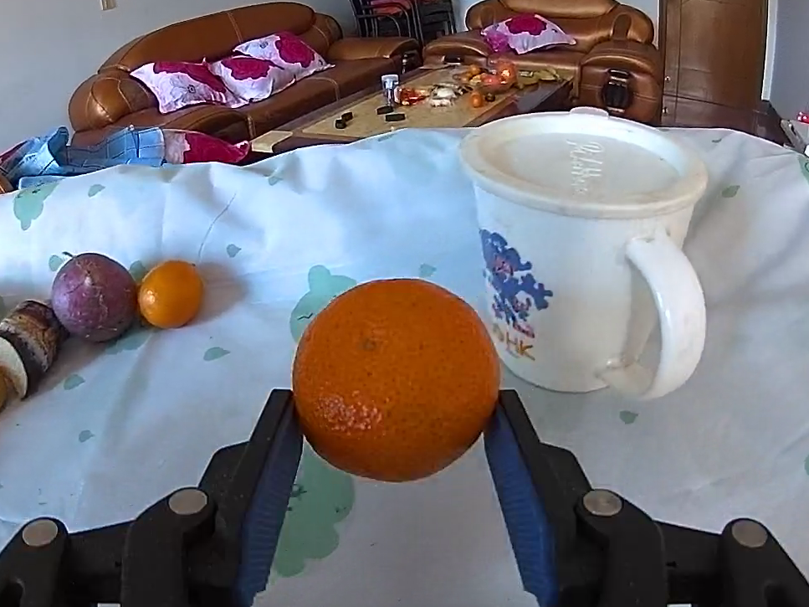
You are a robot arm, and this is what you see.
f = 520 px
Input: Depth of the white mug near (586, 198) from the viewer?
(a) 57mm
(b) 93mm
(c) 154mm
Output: c
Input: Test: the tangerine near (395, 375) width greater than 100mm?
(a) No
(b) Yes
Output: a
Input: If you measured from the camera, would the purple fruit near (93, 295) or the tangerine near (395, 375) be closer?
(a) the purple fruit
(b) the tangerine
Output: b
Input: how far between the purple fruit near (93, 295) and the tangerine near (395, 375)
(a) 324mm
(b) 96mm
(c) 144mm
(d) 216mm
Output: d
